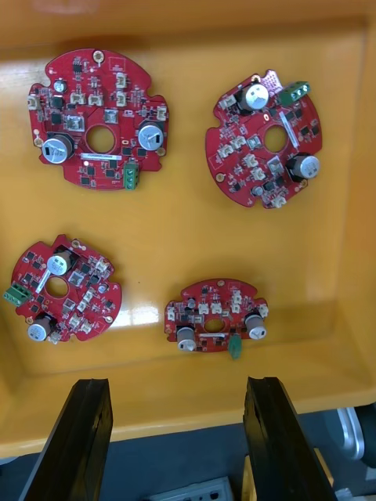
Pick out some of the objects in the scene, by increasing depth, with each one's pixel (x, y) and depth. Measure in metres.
1. silver cylindrical object: [60, 86], 0.189 m
2. silver cylindrical object: [254, 97], 0.194 m
3. red circuit board: [88, 88], 0.195 m
4. silver cylindrical object: [56, 149], 0.198 m
5. silver cylindrical object: [150, 137], 0.198 m
6. silver cylindrical object: [305, 167], 0.216 m
7. red circuit board: [240, 163], 0.223 m
8. silver cylindrical object: [258, 191], 0.226 m
9. silver cylindrical object: [59, 263], 0.226 m
10. silver cylindrical object: [103, 288], 0.243 m
11. silver cylindrical object: [39, 330], 0.248 m
12. red circuit board: [92, 302], 0.252 m
13. silver cylindrical object: [191, 303], 0.256 m
14. silver cylindrical object: [186, 341], 0.264 m
15. silver cylindrical object: [256, 329], 0.264 m
16. red circuit board: [229, 301], 0.265 m
17. yellow plastic bin: [312, 258], 0.271 m

